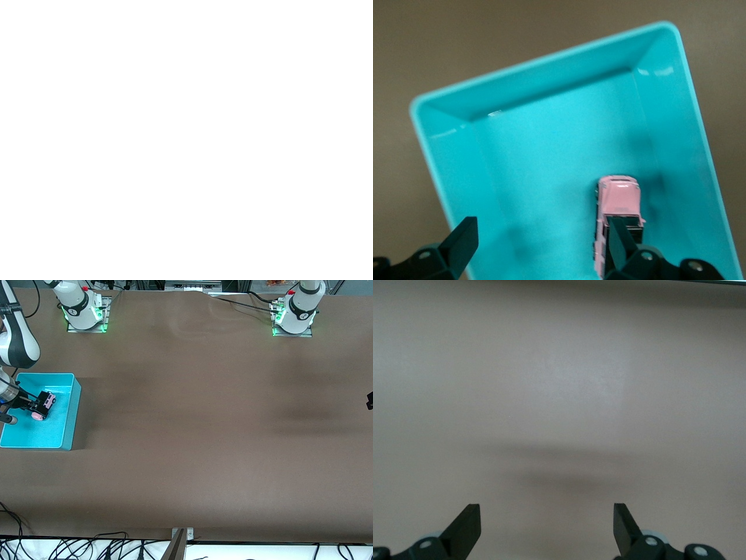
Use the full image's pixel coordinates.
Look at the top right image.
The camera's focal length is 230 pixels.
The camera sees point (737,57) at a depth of 11 inches.
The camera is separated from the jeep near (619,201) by 11 inches.
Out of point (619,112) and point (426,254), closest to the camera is point (426,254).
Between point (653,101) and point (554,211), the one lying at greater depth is point (554,211).
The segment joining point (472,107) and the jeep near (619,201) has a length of 8 inches.
